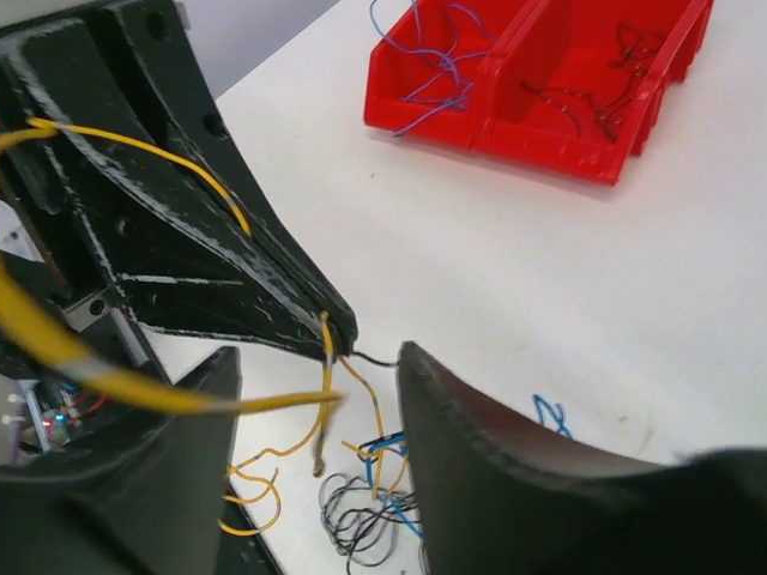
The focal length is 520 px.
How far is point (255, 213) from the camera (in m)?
0.162
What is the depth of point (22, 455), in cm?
48.6
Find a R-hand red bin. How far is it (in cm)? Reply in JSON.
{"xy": [553, 83], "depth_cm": 48.7}
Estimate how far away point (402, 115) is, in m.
0.485
